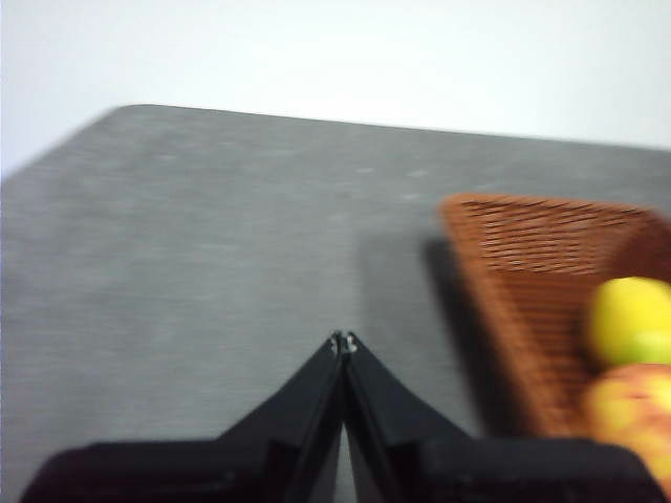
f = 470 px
Q: If the photo were mistakenly rotated 180 degrees and then flipped left-to-right, which side of centre would the basket at (523, 274) be on, left or right?
A: Right.
Q: To push the lemon at (627, 313) off the nearer of the photo's left and right edges, which side of it do I poke, left or right?
A: Left.
Q: Using top-left origin pixel coordinates, which of the lemon at (627, 313) or the red apple at (629, 415) has the minimum vertical coordinate?
A: The lemon.
